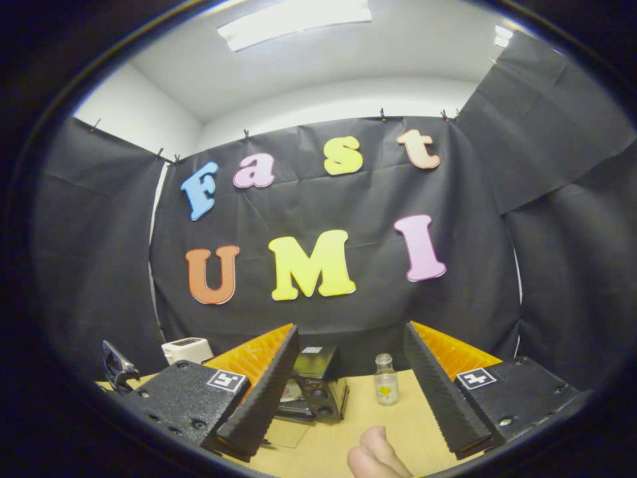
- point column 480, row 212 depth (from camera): 29.1 in
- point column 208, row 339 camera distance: 34.4 in
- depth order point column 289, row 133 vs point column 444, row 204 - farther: point column 289, row 133
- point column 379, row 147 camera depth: 37.3 in
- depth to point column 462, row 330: 25.3 in
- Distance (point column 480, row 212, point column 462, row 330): 23.0 in
